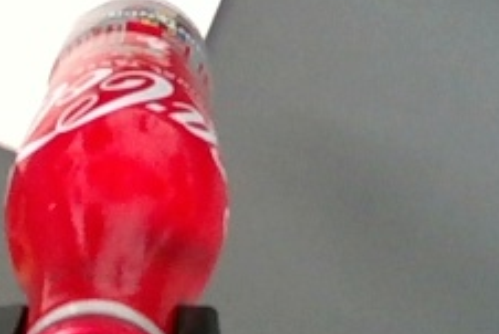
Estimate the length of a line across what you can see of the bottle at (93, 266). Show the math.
Physical size ≈ 4.0 cm
Opposite edges: (13, 266), (214, 268)
Size in pixels = √((214 − 13)² + (268 − 266)²) = 201 px
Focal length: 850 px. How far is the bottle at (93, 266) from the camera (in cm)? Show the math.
Depth = focal length × physical size ÷ size in pixels = 850 × 4.0 ÷ 201 = 16.9 cm
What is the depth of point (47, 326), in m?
0.134
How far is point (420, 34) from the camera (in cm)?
55.5
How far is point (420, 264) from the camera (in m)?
0.580
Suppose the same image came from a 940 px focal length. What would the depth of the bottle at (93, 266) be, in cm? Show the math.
Depth = focal length × physical size ÷ size in pixels = 940 × 4.0 ÷ 201 = 18.7 cm
